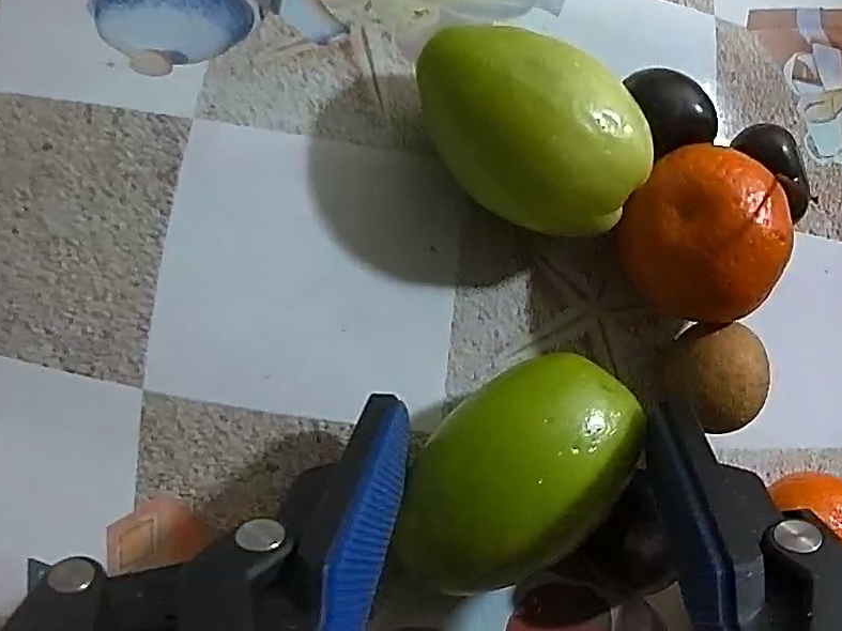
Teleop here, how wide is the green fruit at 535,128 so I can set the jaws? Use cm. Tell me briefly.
Maybe 5.1 centimeters.

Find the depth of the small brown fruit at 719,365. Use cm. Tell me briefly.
Close to 13.7 centimeters.

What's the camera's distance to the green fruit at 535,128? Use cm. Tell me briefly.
Around 12.3 centimeters.

